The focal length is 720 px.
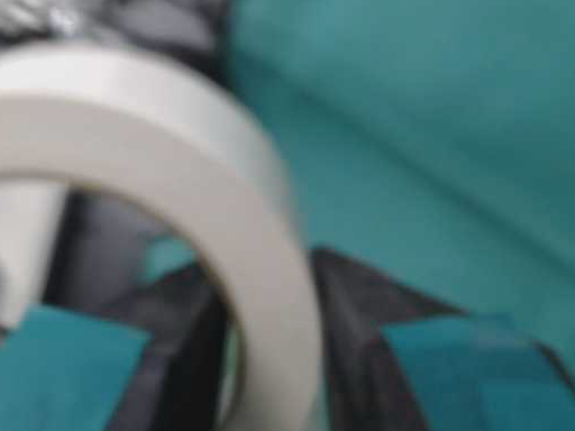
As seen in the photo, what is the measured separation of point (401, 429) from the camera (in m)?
0.074

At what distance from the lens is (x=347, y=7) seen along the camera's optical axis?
492 millimetres

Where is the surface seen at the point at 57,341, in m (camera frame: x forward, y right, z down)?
(0.086, -0.028, 0.015)

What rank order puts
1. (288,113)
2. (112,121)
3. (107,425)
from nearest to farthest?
1. (107,425)
2. (112,121)
3. (288,113)

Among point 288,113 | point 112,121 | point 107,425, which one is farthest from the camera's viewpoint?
point 288,113

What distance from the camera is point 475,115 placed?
1.388 feet

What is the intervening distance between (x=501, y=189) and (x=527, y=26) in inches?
3.53

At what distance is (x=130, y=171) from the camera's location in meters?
0.108

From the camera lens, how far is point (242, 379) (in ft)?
0.417

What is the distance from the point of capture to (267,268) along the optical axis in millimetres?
117

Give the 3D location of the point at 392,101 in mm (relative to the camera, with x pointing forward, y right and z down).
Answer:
(463, 66, -72)

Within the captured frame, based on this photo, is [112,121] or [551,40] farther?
[551,40]

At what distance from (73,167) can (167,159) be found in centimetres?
1.4

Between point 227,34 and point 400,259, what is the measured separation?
0.214 meters

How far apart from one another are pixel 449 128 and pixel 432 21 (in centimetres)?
6.8

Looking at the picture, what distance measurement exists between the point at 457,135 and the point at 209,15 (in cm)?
20.2

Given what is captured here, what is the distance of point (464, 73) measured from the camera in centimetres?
43.0

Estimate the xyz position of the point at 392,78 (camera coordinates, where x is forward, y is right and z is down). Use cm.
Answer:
(46.4, 6.6, -8.7)

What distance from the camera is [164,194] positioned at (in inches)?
4.33

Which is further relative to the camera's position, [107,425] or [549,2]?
[549,2]

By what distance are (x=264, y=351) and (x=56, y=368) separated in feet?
0.159

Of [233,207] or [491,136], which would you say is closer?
[233,207]

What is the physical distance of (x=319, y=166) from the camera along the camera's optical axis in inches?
19.66
